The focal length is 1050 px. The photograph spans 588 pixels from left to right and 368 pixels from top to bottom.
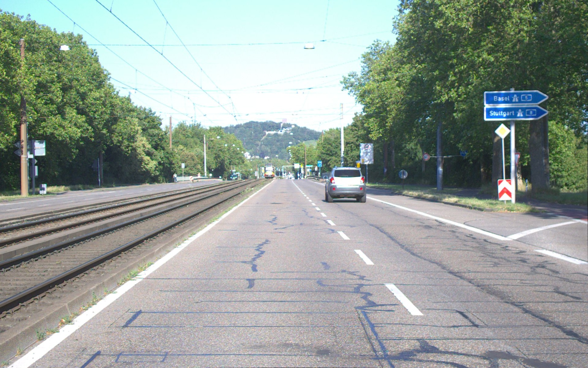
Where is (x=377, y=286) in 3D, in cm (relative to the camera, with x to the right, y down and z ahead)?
(112, 139, 1383)

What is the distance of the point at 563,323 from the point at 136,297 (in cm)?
501

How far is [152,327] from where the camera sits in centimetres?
1020

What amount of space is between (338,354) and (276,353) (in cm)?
53

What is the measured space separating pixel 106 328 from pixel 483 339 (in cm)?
360

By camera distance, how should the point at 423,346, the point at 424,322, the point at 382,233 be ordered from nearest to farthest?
the point at 423,346 < the point at 424,322 < the point at 382,233

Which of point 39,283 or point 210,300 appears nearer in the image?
point 210,300

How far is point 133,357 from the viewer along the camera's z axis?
8.77 meters

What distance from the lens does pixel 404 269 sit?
16.3 metres

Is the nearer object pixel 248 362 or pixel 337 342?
pixel 248 362

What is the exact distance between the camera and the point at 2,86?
70.9 metres

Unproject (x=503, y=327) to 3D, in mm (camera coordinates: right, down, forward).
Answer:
(2067, 1431, 10275)

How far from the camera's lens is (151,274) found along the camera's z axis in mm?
15358

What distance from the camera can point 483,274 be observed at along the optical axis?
1571 centimetres

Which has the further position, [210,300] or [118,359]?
[210,300]

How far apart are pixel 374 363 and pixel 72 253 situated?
14123 mm

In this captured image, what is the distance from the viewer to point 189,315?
434 inches

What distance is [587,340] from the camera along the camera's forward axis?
374 inches

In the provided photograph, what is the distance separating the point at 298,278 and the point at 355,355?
6.15 metres

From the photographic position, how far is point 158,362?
8.37m

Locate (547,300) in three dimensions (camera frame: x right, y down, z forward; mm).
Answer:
(3017, 1415, 12412)

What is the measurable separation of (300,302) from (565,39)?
36.9 metres

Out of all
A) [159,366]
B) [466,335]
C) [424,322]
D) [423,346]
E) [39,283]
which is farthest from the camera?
[39,283]
